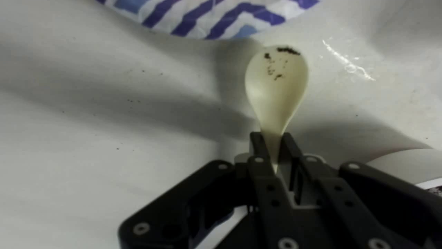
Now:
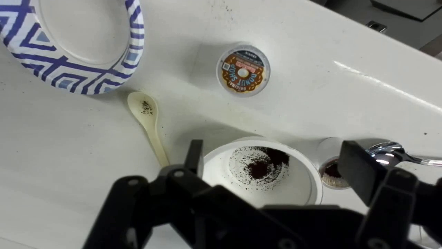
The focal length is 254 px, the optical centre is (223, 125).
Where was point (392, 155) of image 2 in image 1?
out of view
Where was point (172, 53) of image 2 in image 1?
out of view
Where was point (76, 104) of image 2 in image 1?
[109, 57]
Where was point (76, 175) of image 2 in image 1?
[75, 180]
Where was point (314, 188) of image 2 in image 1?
out of view
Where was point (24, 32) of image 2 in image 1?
out of view
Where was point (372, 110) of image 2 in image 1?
out of view
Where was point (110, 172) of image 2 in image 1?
[142, 180]
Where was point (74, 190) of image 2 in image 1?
[65, 201]
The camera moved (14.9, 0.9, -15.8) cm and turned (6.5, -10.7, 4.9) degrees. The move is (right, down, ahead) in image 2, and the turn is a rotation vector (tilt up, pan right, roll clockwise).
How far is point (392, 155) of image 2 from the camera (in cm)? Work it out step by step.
In image 1: out of view, so can't triangulate
Estimated depth ≈ 29.7 cm
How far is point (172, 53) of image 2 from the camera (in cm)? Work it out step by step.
In image 1: out of view, so can't triangulate
Estimated depth ≈ 27.8 cm
